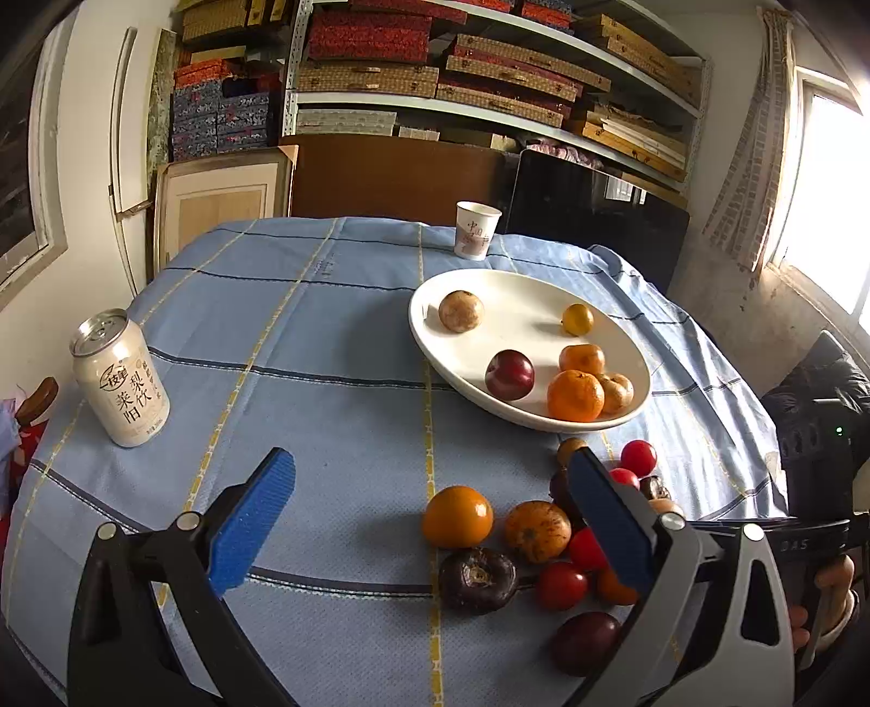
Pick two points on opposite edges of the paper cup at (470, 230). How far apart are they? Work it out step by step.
True size ~ 6.2 cm
Edge pixels: (455, 226), (493, 236)
Apparent size = sqrt((493 - 455)**2 + (236 - 226)**2) = 39 px
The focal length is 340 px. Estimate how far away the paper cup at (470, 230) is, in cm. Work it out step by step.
Distance = focal length * true size / apparent size = 340 * 6.2 / 39 = 54.1 cm
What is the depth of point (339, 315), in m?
0.348
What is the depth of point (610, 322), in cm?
37.1
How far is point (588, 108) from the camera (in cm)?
109.0
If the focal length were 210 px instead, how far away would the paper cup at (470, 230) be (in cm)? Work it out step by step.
Distance = focal length * true size / apparent size = 210 * 6.2 / 39 = 33.4 cm
